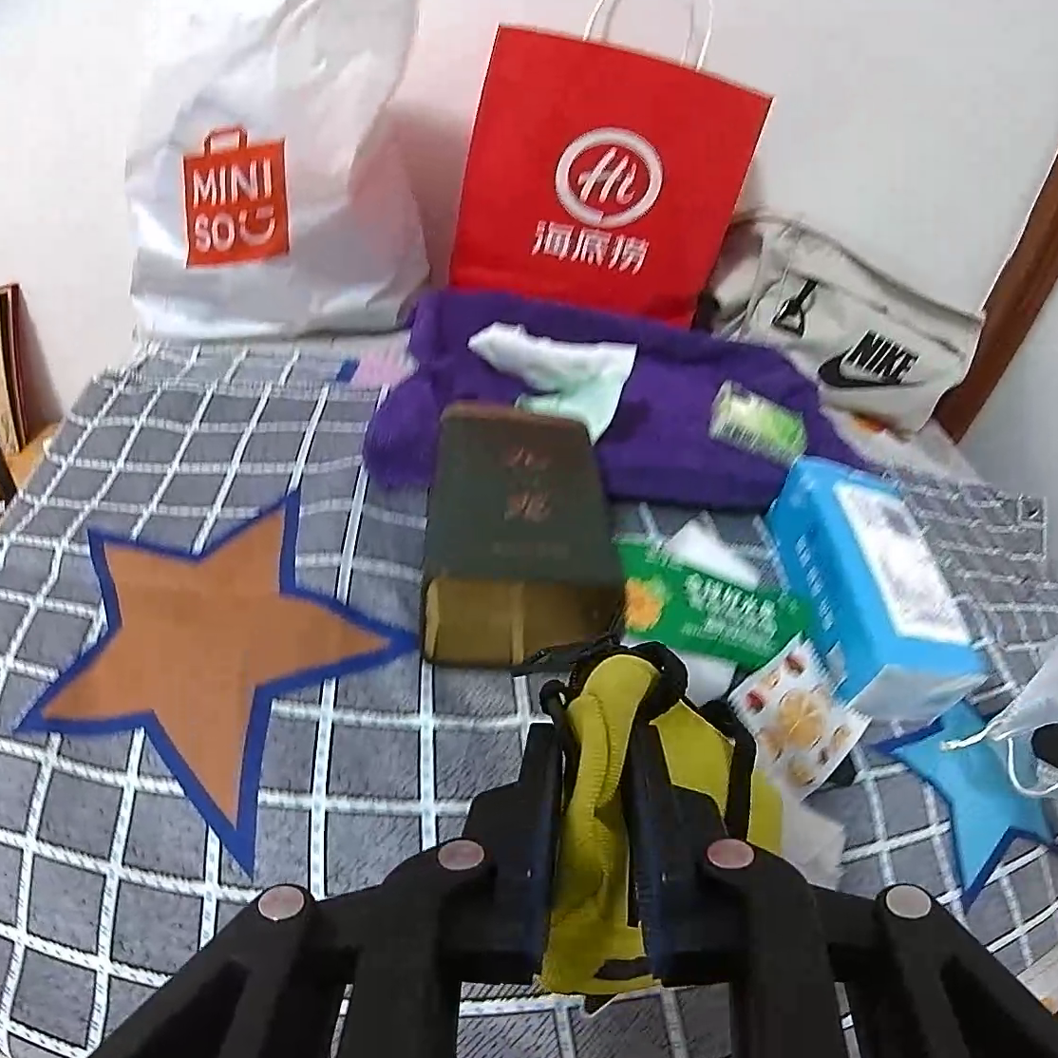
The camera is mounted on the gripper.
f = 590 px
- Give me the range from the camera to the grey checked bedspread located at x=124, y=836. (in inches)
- 6.2 inches
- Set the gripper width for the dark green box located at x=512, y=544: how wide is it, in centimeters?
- 7.5 centimeters
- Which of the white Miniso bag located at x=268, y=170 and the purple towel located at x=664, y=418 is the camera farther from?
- the purple towel
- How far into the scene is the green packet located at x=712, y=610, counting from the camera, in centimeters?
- 26.5 centimeters
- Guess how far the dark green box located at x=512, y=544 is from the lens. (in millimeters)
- 227 millimeters
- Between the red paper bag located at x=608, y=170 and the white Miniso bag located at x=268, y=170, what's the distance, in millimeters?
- 261 millimeters
